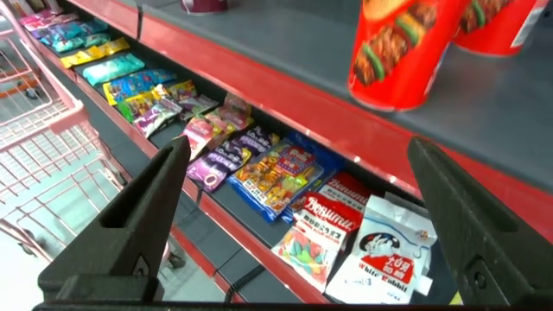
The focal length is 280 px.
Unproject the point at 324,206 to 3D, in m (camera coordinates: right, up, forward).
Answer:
(0.103, -0.106, 0.610)

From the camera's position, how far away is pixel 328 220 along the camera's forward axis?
1.919ft

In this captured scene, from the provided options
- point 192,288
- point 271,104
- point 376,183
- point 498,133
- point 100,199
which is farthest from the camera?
point 100,199

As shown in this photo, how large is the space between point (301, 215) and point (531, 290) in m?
0.55

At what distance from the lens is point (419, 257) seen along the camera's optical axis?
0.53 m

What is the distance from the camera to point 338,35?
0.33m

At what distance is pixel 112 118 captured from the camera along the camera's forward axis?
0.96 metres

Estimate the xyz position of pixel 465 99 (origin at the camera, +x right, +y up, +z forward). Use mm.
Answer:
(158, 48, 236)

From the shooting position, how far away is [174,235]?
1070 millimetres

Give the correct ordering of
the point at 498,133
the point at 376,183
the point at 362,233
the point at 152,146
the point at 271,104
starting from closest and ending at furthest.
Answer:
the point at 498,133 → the point at 271,104 → the point at 362,233 → the point at 376,183 → the point at 152,146

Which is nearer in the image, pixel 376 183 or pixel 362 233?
pixel 362 233

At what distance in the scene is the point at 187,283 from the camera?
1052 millimetres

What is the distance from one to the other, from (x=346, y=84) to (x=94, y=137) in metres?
0.63

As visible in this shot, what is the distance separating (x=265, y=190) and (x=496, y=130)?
0.50 meters

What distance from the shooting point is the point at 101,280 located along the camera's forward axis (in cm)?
6.3

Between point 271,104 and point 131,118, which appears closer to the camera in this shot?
point 271,104

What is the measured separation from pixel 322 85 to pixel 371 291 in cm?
42.3

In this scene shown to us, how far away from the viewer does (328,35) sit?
0.33m

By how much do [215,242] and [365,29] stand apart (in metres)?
0.98

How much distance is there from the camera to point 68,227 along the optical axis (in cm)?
118.5

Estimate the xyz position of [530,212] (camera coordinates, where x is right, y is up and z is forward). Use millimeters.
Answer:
(156, -34, 174)

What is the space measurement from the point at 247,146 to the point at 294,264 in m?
0.35

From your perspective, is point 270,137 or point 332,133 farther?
point 270,137
